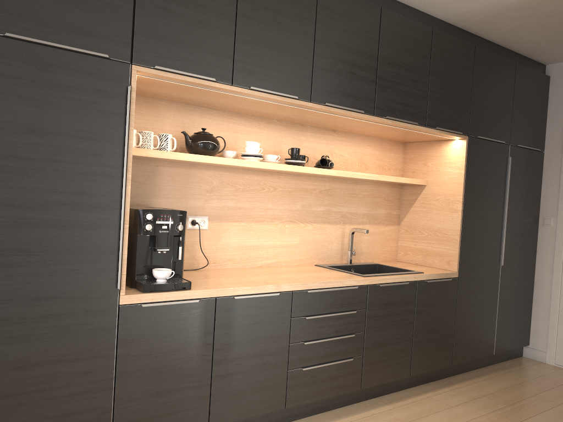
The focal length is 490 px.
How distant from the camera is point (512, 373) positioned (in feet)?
13.2

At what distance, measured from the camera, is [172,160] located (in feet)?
9.19

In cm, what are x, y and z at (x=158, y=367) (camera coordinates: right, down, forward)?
(-59, 75, 235)

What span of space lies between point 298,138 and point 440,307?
5.44 feet

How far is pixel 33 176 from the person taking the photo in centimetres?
198

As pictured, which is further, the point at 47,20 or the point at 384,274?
the point at 384,274

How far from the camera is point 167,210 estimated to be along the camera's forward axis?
96.2 inches

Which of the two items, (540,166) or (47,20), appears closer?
(47,20)

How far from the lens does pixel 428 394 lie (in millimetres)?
3476

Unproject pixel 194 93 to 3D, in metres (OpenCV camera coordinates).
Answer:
(-0.47, -0.64, 2.65)

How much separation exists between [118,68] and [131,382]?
143 centimetres

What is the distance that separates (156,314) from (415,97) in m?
2.23

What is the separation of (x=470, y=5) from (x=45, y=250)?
9.81ft

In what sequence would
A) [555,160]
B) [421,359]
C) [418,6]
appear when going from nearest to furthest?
[418,6], [421,359], [555,160]

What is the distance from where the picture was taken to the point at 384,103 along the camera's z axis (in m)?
3.17

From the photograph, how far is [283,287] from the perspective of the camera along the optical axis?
9.10 feet

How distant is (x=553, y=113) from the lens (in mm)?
4404

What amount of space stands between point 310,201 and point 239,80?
1.33 m

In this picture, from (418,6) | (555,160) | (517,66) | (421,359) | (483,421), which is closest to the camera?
(483,421)

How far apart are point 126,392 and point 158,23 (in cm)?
171

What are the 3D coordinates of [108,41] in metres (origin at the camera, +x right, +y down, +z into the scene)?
(-0.75, -0.74, 2.12)

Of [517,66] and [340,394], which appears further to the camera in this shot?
[517,66]

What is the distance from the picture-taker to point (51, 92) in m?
2.00
